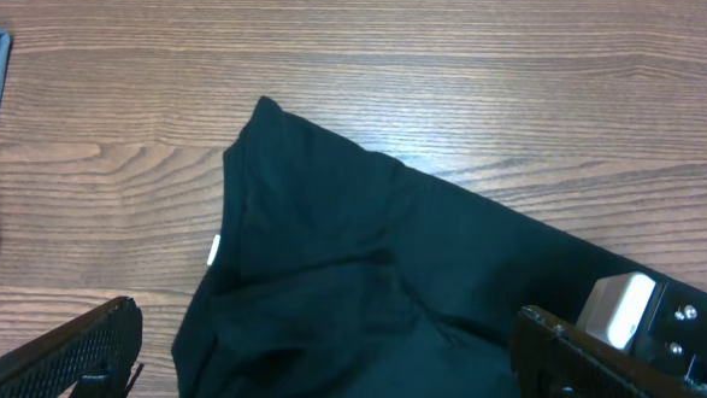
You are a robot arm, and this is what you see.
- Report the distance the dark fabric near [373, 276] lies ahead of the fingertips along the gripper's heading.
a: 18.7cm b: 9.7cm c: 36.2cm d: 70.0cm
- a
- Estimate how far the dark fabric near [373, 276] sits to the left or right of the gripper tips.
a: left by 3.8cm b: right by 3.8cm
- b
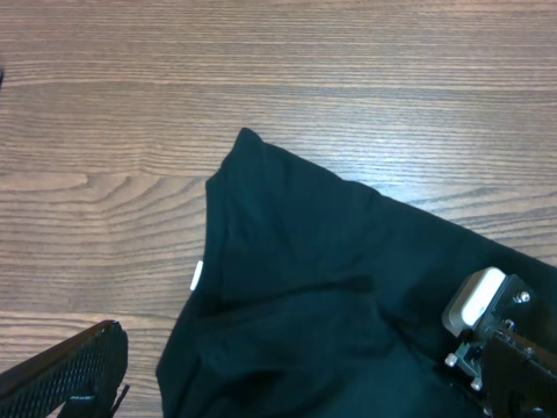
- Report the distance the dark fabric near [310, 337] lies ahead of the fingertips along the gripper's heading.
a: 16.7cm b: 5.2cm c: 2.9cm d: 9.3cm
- a
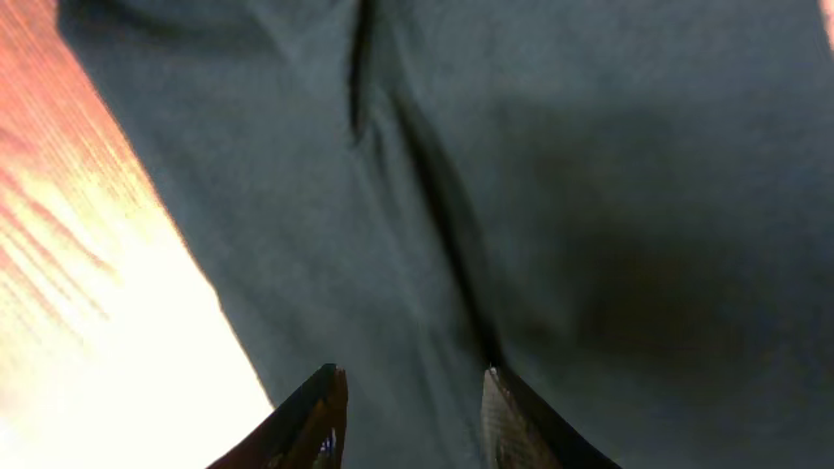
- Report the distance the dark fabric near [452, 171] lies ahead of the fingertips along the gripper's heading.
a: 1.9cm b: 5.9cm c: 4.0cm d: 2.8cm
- b
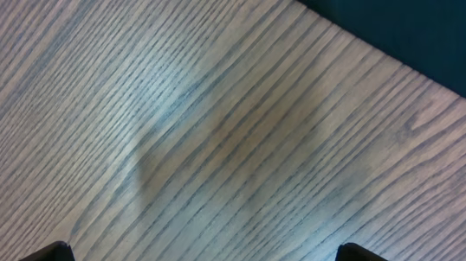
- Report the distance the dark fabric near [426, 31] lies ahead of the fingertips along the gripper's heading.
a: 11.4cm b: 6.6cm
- a
